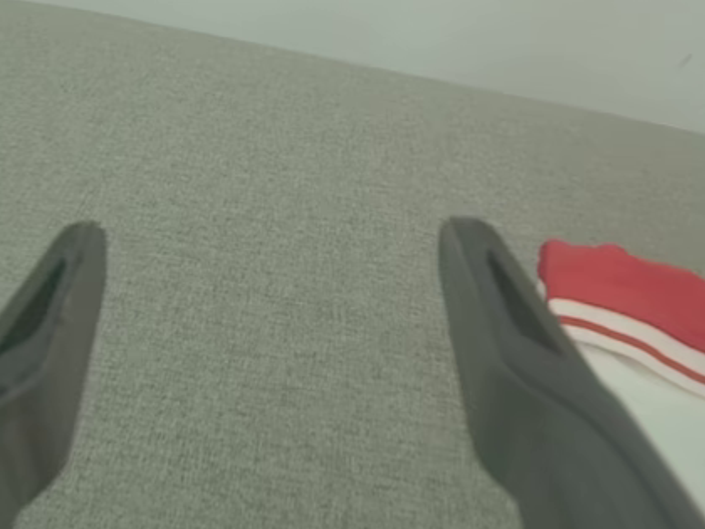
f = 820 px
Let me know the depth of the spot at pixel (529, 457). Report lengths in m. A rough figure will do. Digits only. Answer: 0.08
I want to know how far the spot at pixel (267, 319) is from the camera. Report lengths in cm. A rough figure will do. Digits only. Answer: 27
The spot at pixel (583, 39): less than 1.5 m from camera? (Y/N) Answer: Y
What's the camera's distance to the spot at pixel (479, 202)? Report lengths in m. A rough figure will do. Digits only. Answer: 0.35
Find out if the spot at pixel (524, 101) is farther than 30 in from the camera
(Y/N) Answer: N
